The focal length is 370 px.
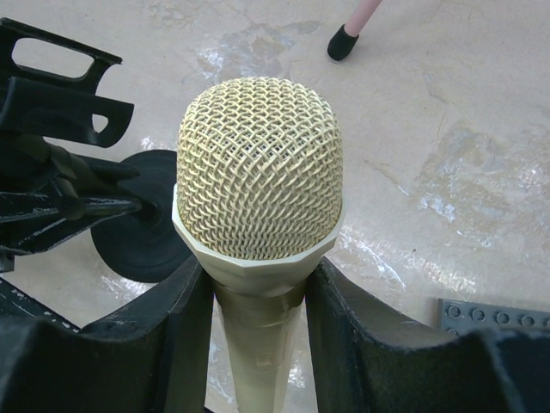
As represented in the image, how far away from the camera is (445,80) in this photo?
317 millimetres

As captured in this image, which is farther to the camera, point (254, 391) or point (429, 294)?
point (429, 294)

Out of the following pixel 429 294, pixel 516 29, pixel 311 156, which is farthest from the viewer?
pixel 516 29

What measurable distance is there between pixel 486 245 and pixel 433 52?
16.7 cm

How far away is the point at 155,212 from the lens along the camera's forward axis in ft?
1.03

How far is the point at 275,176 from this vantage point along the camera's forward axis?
3.30 inches

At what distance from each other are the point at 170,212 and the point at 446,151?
0.766ft

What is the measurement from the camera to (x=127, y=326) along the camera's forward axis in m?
0.07

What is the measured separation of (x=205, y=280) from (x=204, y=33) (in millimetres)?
308

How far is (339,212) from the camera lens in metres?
0.10

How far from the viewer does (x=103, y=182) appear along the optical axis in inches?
9.47

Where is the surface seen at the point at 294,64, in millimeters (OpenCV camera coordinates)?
(17, -126, 336)

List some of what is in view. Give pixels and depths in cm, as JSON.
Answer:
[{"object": "cream toy microphone", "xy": [259, 181], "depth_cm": 8.4}]

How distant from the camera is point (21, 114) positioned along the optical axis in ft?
0.49

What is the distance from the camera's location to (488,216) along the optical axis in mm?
294

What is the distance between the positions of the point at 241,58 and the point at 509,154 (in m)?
0.24

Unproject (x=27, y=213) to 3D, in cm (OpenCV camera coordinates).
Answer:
(-13.4, 0.4, 19.6)

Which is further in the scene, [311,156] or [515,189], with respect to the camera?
[515,189]
